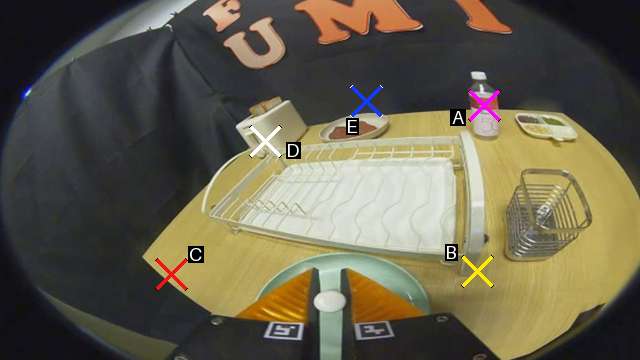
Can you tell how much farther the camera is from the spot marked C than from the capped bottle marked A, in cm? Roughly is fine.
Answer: About 6 cm further away.
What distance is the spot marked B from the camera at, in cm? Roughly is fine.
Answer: Estimated at 21 cm.
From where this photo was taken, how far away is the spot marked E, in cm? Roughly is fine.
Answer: 74 cm, roughly.
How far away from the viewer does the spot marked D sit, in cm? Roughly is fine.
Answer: Around 65 cm.
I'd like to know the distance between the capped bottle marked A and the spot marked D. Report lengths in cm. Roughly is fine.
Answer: Just about 57 cm.
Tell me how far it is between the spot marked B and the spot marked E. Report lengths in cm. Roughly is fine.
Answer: ~69 cm
